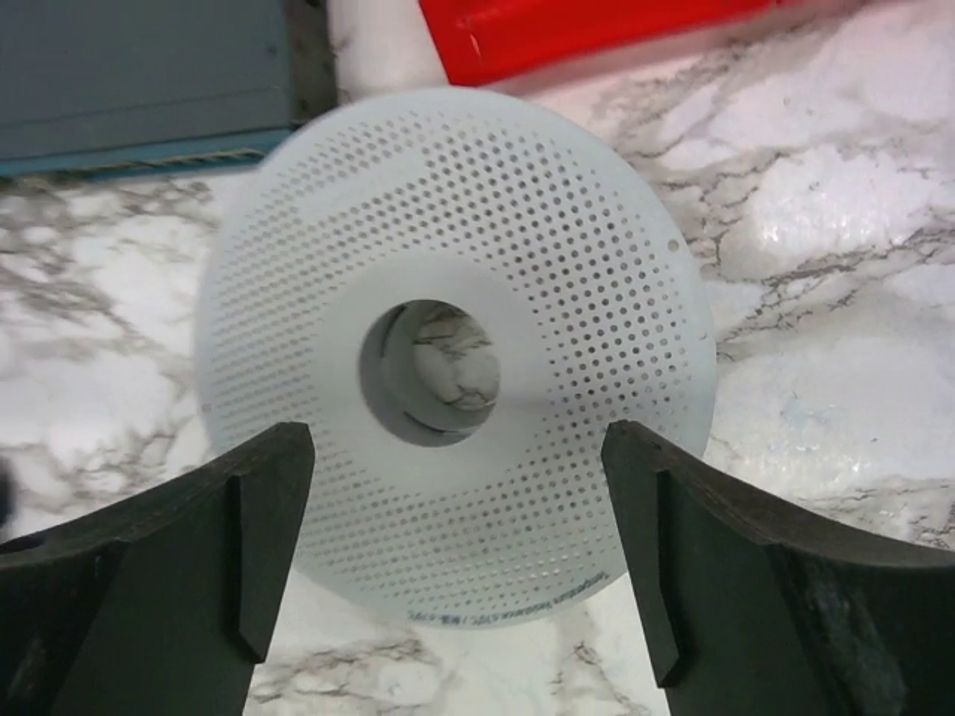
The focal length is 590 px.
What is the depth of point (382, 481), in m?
0.223
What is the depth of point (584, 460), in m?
0.204
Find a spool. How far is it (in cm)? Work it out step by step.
Pixel: (412, 202)
Endpoints: (307, 575), (592, 137)
Span in pixels = √((592 − 307)² + (575 − 137)²) = 523 px
Physical span ≈ 19.7 cm
Depth = focal length × physical span / span in pixels = 590 × 19.7 / 523 = 22.2 cm
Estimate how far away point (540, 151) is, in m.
0.193
